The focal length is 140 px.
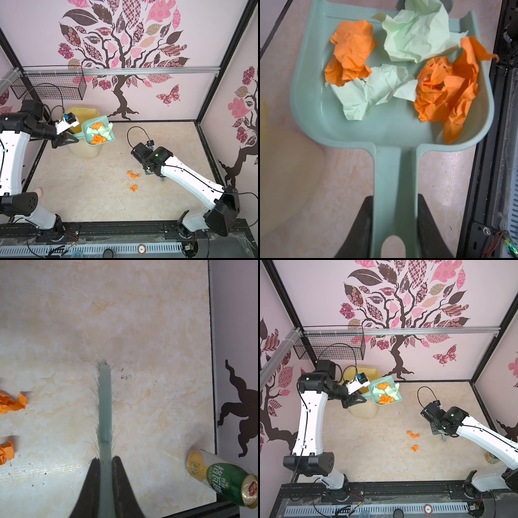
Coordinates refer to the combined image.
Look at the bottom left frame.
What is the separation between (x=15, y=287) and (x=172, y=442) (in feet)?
1.458

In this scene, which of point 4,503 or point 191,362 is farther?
point 191,362

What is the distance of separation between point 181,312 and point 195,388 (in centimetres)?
18.8

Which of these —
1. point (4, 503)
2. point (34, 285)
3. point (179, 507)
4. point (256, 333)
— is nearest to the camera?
point (4, 503)

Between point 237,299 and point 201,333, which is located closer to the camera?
point 201,333

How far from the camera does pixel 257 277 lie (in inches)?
16.34

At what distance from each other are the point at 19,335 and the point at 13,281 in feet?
0.305

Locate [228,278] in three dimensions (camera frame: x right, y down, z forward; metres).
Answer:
(0.289, -0.309, 0.471)

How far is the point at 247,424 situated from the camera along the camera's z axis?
17.27 inches

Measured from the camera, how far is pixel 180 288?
0.398 meters

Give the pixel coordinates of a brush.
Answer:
[105,405]

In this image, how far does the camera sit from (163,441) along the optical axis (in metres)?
0.358

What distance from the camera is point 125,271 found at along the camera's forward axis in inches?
12.84

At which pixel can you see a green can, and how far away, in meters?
(224, 476), 0.304 meters

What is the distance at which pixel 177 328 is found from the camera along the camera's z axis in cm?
38.9

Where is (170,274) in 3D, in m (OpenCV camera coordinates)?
(0.104, -0.276, 0.384)

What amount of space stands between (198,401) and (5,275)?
491 mm

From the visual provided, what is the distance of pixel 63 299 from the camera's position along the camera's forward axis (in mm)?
264

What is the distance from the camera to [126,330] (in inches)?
12.73
